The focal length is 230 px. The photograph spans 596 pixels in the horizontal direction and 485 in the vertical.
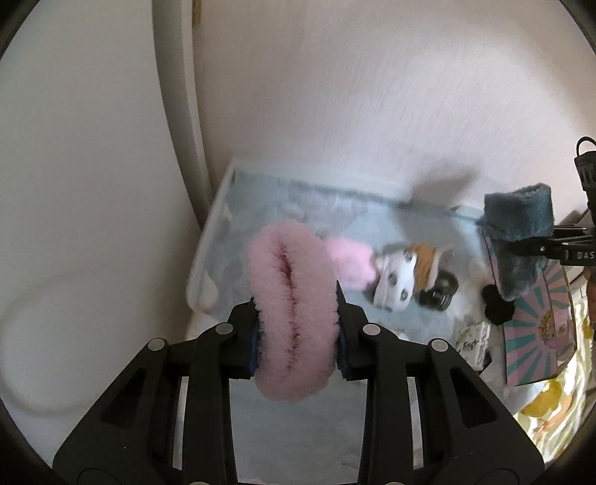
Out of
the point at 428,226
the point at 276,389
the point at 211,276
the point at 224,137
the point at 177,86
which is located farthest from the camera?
the point at 428,226

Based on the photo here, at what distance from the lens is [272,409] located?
0.17 meters

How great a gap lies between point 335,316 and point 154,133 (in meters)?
0.20

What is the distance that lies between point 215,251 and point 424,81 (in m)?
0.32

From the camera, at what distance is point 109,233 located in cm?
13.3

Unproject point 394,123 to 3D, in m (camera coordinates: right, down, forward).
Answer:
(0.126, -0.144, 0.256)

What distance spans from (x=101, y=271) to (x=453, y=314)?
0.39 meters

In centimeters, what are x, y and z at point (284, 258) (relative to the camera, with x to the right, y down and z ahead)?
(-0.6, 1.0, 9.8)

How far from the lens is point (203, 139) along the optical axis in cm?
28.3

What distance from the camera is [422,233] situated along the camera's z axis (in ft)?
1.05

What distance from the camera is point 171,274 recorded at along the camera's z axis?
0.23 metres

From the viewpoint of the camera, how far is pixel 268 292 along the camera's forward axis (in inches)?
3.57

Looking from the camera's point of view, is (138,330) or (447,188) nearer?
(138,330)

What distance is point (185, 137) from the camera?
0.749 feet

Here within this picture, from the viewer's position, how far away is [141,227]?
6.87 inches

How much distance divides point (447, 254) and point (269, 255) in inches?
12.28

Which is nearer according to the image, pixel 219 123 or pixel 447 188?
pixel 219 123

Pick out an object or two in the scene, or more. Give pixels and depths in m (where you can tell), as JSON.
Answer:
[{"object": "blue desk mat", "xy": [261, 209], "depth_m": 0.299}, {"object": "fluffy pink cuff", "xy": [294, 313], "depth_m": 0.086}, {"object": "grey cuff", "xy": [522, 231]}, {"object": "black pompom", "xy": [497, 306]}]
